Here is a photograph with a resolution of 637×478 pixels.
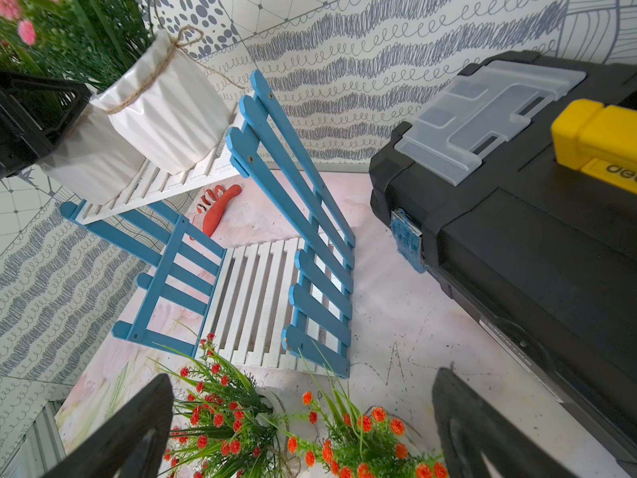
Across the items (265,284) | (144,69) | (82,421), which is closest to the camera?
(144,69)

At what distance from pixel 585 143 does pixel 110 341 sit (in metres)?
0.86

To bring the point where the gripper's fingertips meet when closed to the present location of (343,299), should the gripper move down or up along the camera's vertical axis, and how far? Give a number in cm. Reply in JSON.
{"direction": "down", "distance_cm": 3.0}

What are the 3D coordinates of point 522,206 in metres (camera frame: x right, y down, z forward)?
(0.144, -0.022, 0.200)

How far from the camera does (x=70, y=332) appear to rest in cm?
62.5

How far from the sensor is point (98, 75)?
0.611 feet

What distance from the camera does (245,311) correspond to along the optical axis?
0.48 metres

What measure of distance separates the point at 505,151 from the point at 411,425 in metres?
0.28

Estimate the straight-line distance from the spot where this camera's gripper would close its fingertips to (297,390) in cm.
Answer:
32.9

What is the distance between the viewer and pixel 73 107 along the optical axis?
237mm

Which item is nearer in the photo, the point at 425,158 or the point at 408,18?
the point at 425,158

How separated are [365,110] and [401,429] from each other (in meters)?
0.42

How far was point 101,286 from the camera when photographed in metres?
0.66

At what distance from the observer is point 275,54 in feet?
1.43

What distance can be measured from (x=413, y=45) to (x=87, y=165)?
0.41m

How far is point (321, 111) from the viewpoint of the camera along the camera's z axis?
0.50 meters

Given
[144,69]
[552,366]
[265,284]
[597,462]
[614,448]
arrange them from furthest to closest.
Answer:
[265,284]
[597,462]
[614,448]
[552,366]
[144,69]

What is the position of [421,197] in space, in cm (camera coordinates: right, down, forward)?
(9.1, -3.5, 24.8)

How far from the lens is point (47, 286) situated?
0.57 metres

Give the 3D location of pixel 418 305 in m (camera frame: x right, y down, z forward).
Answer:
(0.134, 0.083, 0.375)

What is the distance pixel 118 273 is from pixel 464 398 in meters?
0.85

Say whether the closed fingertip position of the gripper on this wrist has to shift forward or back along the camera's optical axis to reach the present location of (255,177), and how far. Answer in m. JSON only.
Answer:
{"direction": "forward", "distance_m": 0.130}

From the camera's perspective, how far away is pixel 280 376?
16.01 inches

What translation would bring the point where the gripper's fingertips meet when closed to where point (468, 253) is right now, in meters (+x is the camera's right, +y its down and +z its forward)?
(0.124, -0.038, 0.126)

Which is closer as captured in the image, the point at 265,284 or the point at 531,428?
the point at 531,428

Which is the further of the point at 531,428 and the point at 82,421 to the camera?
the point at 82,421

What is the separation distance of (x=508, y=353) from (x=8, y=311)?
2.959 ft
